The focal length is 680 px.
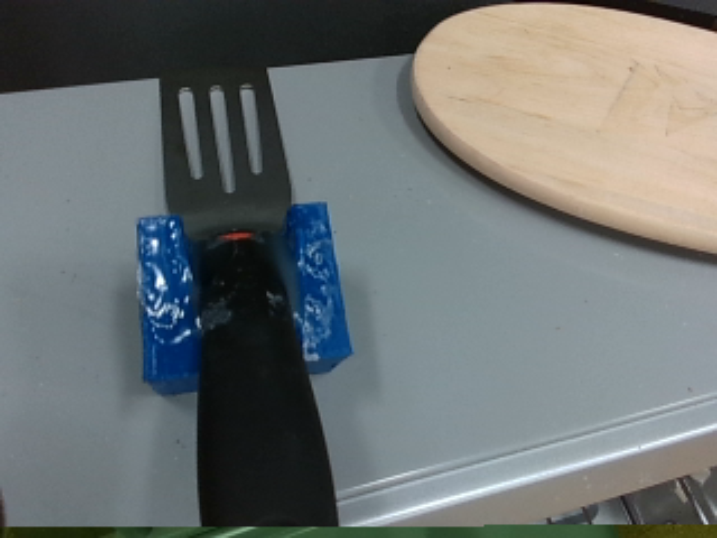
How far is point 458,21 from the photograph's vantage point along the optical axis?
285mm

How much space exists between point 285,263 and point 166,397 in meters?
0.058

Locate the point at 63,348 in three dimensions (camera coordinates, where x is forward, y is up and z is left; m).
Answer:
(0.200, -0.023, 0.089)

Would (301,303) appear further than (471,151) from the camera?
No

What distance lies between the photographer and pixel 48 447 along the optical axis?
7.26 inches

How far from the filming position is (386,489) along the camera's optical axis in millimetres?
189

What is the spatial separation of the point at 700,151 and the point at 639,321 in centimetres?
7.5

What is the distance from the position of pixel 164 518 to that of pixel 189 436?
0.073 ft

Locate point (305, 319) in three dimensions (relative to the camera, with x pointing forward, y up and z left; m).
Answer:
(0.167, -0.013, 0.016)

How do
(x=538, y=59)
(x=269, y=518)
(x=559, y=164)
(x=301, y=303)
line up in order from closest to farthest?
(x=269, y=518) → (x=301, y=303) → (x=559, y=164) → (x=538, y=59)

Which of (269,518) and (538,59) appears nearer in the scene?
(269,518)

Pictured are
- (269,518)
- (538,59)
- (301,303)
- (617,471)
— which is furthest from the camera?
(538,59)

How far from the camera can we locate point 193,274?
6.61 inches

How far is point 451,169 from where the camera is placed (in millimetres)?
258

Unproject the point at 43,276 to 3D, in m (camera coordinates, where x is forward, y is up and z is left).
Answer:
(0.213, -0.003, 0.101)

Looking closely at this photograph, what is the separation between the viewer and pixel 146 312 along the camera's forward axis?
0.163m

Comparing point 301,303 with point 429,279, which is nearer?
point 301,303

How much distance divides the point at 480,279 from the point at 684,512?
17.3cm

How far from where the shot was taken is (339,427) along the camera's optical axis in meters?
0.196

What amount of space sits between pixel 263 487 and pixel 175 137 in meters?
0.160

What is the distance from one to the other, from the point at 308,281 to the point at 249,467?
55mm

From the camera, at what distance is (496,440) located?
0.199m

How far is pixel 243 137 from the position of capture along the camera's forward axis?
252 mm
